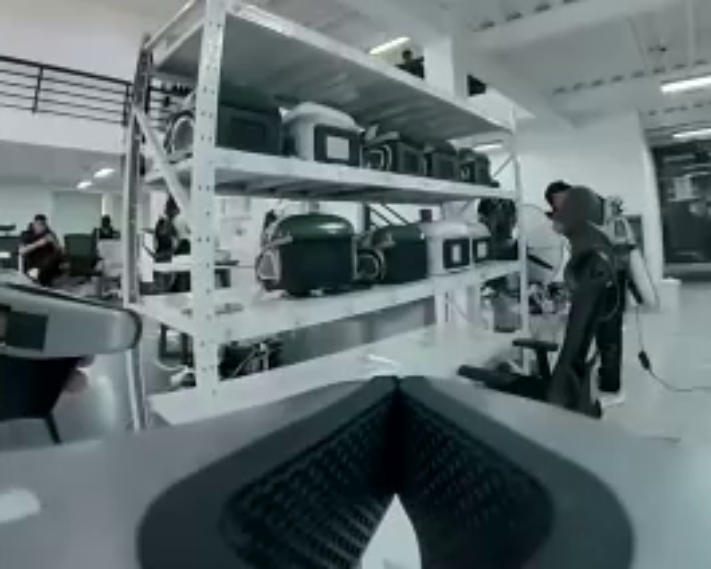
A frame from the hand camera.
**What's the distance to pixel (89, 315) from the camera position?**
21 centimeters

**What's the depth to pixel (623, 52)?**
293 centimeters

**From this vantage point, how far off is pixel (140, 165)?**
133 centimeters

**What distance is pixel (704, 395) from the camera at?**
213 centimeters

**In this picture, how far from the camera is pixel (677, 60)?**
294 centimeters

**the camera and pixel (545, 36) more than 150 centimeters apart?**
yes

